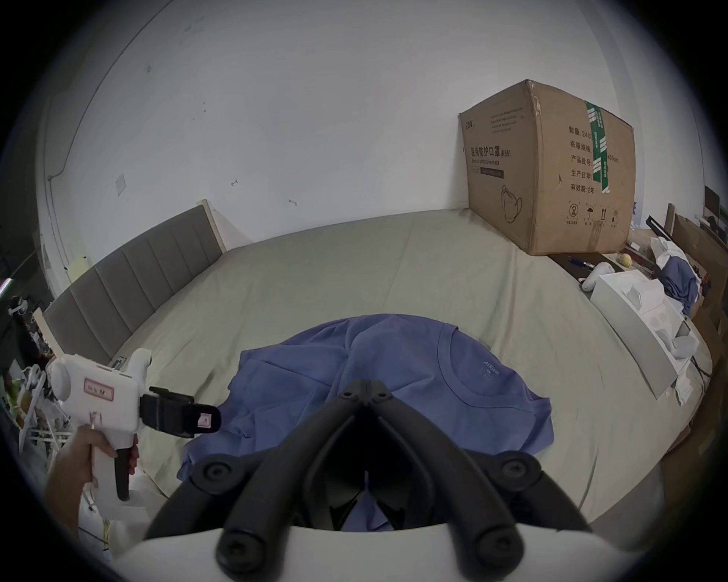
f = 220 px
Q: So how far away from us is the spot at column 269, row 437 in this picture?
A: 212 millimetres
Q: From the camera's point of view, is the spot at column 356, row 375 more than 500 millimetres away?
A: no
Q: Does the spot at column 474, row 147 appear deeper in the image than the spot at column 507, row 316?
A: yes
